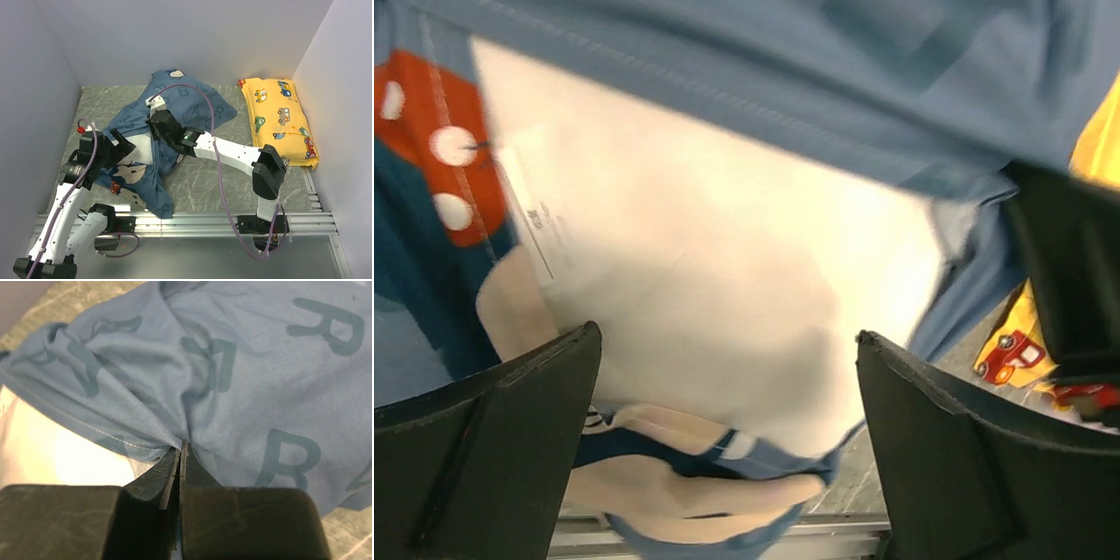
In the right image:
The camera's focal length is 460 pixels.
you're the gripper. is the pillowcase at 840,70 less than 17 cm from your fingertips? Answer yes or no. yes
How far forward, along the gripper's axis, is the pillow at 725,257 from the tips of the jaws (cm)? Only counting the approach direction, the pillow at 725,257 is forward of the fingertip plane by 2.0 cm.
